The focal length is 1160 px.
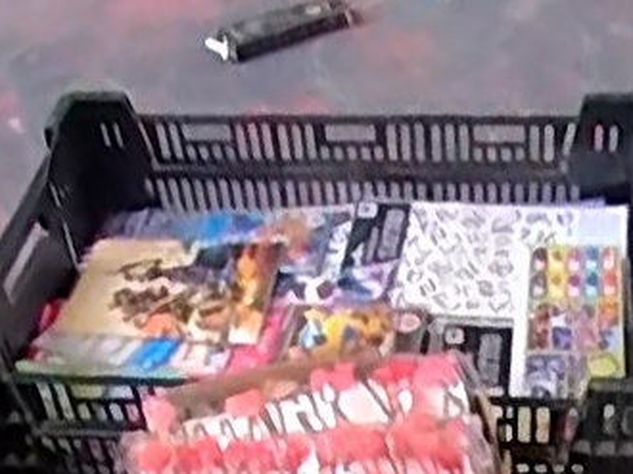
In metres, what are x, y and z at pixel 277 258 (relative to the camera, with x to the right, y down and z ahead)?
(-0.039, 0.021, 1.141)

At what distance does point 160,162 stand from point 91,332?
213mm

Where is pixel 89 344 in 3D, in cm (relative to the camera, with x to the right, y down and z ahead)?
(-21.6, 10.2, 110.3)

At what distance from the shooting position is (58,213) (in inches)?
47.34

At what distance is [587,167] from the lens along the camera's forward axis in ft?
3.766

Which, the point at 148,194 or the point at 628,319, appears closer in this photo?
the point at 628,319

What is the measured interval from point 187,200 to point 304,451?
0.580 meters

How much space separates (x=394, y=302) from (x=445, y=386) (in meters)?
0.306

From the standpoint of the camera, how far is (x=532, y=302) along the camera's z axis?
1.049 metres

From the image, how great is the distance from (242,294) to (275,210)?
156 millimetres

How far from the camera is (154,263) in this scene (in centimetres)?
116.8

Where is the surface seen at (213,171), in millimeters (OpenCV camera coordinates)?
(-107, -68, 1219)

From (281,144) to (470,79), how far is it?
15.93 inches

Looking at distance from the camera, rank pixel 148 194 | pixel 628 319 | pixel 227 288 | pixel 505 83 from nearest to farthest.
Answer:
pixel 628 319
pixel 227 288
pixel 148 194
pixel 505 83

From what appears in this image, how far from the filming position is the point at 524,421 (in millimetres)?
878

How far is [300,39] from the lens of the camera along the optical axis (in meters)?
1.610

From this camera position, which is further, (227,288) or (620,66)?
(620,66)

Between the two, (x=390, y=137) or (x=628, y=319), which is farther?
(x=390, y=137)

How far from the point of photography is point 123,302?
1.136 m

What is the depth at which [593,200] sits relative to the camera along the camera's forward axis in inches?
45.49

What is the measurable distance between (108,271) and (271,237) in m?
0.168

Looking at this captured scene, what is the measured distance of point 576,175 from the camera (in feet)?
3.772

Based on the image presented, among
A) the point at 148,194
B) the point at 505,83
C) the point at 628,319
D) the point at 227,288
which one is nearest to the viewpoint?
the point at 628,319
